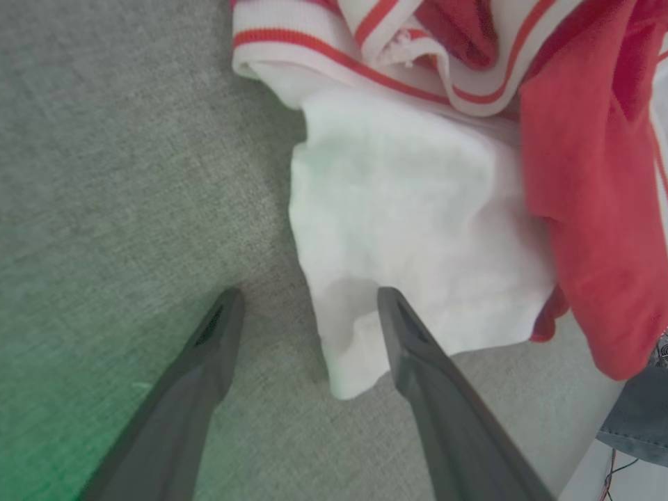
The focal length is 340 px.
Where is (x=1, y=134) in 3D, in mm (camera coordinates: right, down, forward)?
(-65, -23, 61)

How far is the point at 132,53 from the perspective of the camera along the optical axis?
0.071 metres

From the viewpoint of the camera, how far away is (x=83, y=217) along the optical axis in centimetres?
6.9

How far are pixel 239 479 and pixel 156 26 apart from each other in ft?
0.380

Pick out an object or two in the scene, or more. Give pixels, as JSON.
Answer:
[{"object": "garment", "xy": [428, 229]}]

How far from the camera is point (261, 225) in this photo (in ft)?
0.293

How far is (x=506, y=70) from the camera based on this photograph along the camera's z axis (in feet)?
0.337

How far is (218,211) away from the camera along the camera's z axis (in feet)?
0.273

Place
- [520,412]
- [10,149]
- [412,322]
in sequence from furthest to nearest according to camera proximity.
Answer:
[520,412] → [412,322] → [10,149]

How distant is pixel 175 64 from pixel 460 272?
0.101 m

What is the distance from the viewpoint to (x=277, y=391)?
95 mm

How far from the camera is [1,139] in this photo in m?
0.061

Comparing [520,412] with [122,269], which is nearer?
[122,269]

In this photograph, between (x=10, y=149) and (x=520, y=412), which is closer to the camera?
(x=10, y=149)

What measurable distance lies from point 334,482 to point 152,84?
0.403 feet

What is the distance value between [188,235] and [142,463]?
0.046m

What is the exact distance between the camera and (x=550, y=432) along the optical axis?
188 mm

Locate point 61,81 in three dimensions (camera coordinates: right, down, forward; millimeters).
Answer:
(-56, -35, 65)
